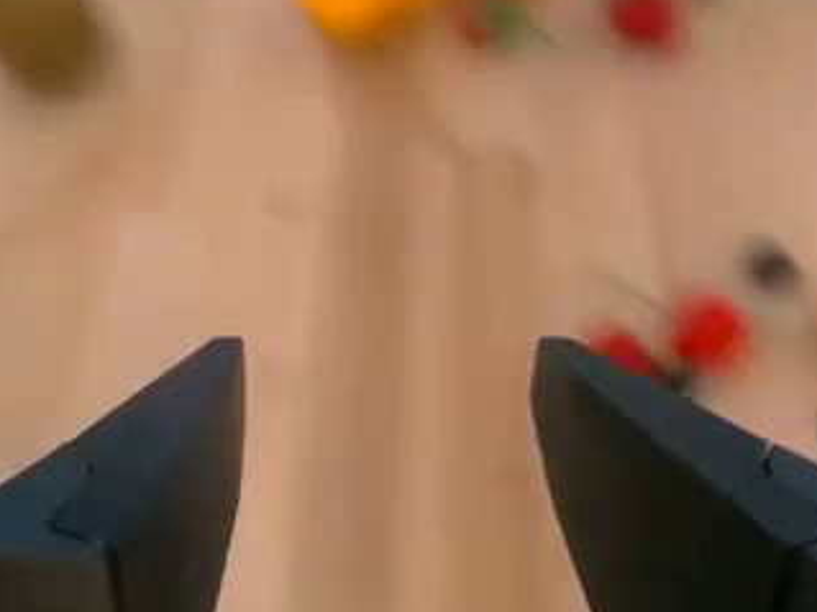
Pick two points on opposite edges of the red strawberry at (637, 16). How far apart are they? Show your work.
Actual size ≈ 2.7 cm
Endpoints: (610, 16), (677, 16)
Size in pixels = 677 - 610 = 67 px
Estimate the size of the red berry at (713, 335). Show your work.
Actual size ≈ 2.3 cm
Endpoints: (713, 295), (713, 367)
Size in pixels = 367 - 295 = 72 px
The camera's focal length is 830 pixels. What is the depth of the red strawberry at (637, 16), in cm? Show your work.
Distance from the camera = focal length × actual size / size in pixels = 830 × 2.7 / 67 = 33.4 cm
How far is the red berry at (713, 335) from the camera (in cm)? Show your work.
Distance from the camera = focal length × actual size / size in pixels = 830 × 2.3 / 72 = 26.5 cm
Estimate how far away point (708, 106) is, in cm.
33.8
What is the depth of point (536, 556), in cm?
25.1
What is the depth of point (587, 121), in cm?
34.3
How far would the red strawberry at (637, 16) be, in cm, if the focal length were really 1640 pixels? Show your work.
Distance from the camera = focal length × actual size / size in pixels = 1640 × 2.7 / 67 = 66.1 cm
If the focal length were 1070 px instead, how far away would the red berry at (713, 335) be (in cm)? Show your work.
Distance from the camera = focal length × actual size / size in pixels = 1070 × 2.3 / 72 = 34.2 cm
